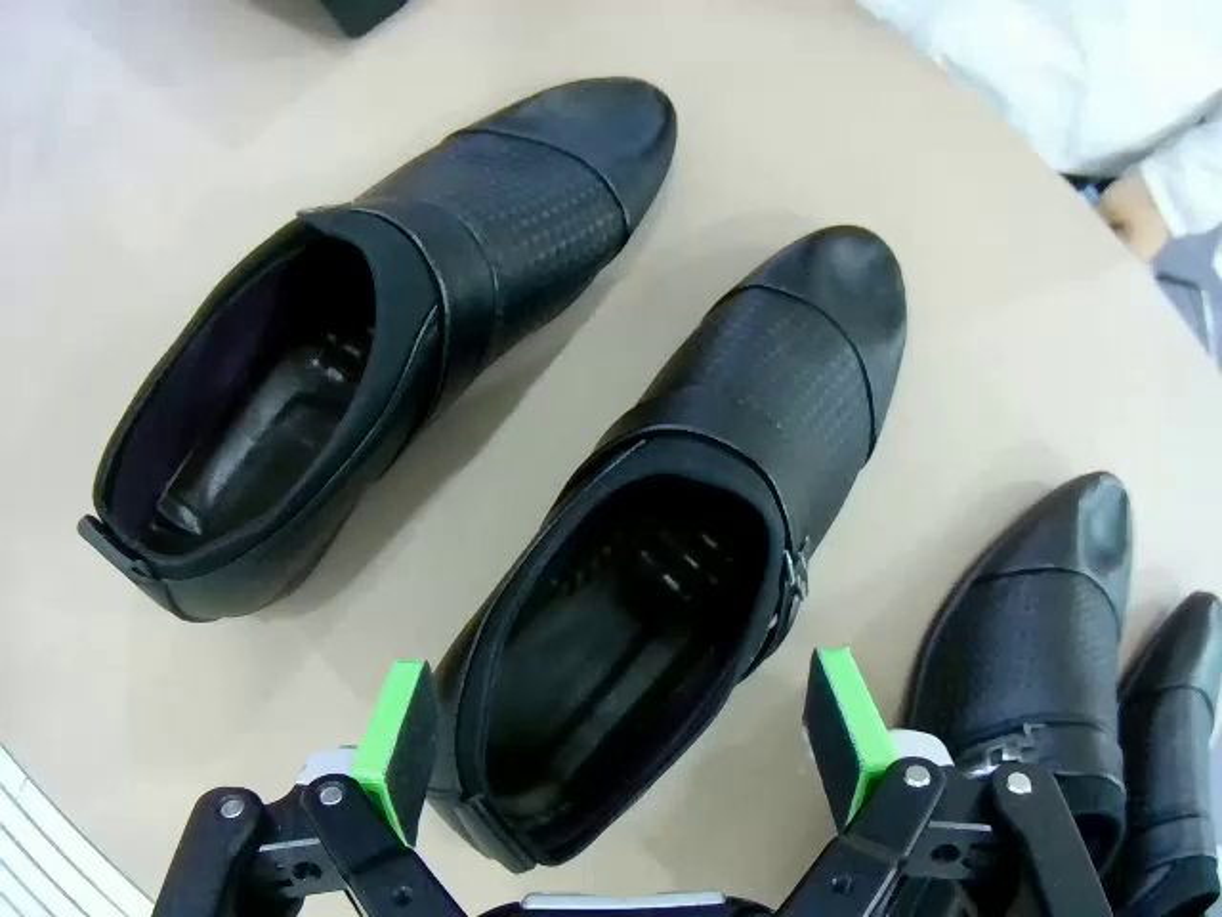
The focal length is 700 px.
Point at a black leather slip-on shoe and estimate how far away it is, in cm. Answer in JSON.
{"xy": [537, 669], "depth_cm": 17.6}
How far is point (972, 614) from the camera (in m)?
0.251
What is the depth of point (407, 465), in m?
0.255
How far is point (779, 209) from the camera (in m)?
0.295
